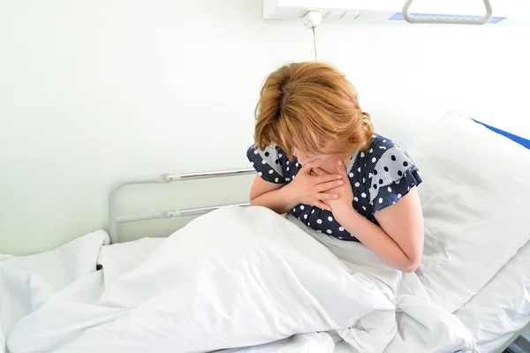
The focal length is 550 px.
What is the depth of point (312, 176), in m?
1.465
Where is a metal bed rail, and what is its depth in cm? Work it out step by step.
Position in the image: (169, 213)
Opposite edges: (109, 213), (255, 172)
Size in pixels = sqrt((255 - 109)^2 + (213 - 172)^2) = 152 px
Physical size: about 49.5 cm
Depth = focal length * physical size / size in pixels = 550 * 49.5 / 152 = 179.1 cm
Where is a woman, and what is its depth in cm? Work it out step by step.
Position in the image: (334, 165)
Opposite edges: (265, 82), (417, 266)
Size in pixels = sqrt((417 - 265)^2 + (266 - 82)^2) = 239 px
Physical size: about 58.6 cm
Depth = focal length * physical size / size in pixels = 550 * 58.6 / 239 = 134.9 cm
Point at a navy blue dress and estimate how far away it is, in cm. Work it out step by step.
Position in the image: (363, 176)
Opposite edges: (264, 179), (420, 181)
Size in pixels = sqrt((420 - 264)^2 + (181 - 179)^2) = 156 px
Physical size: about 39.0 cm
Depth = focal length * physical size / size in pixels = 550 * 39.0 / 156 = 137.5 cm
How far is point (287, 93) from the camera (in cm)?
124.9
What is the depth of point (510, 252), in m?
1.532
